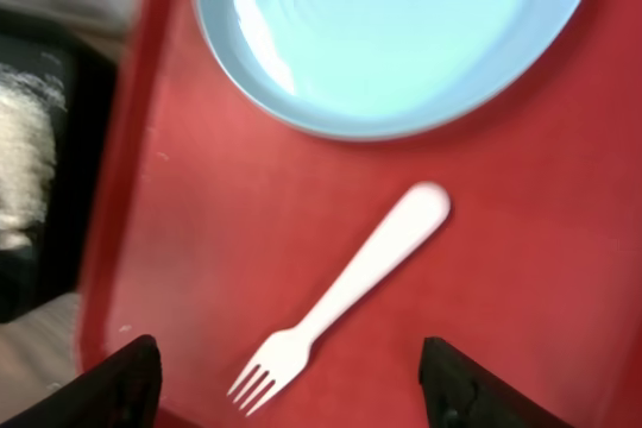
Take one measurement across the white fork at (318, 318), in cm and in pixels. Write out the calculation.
True size ≈ 17.0 cm
Edges: (238, 403), (443, 188)
Size in the image = √((443 − 238)² + (403 − 188)²) = 297 px
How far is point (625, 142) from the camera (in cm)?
16.9
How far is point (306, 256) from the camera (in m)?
0.215
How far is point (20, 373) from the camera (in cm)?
28.5
